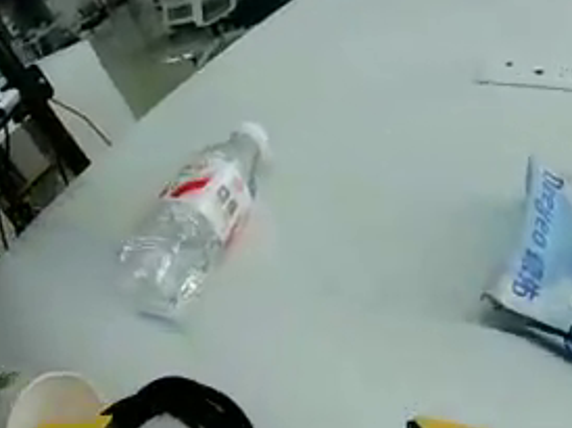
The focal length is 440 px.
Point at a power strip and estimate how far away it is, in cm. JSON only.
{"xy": [556, 78], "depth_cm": 31.7}
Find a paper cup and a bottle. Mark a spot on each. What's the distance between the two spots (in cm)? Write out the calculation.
Paper cup: pixel (24, 401), depth: about 20.7 cm
Bottle: pixel (199, 214), depth: about 30.1 cm
Difference in the image plane: about 13.9 cm
Depth difference = 30.1 - 20.7 = 9.4 cm
Straight-line distance = sqrt(difference in the image plane^2 + depth difference^2) = sqrt(13.9^2 + 9.4^2) = 16.8 cm
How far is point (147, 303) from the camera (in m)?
0.309
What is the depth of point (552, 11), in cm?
40.9
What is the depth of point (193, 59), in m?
3.249
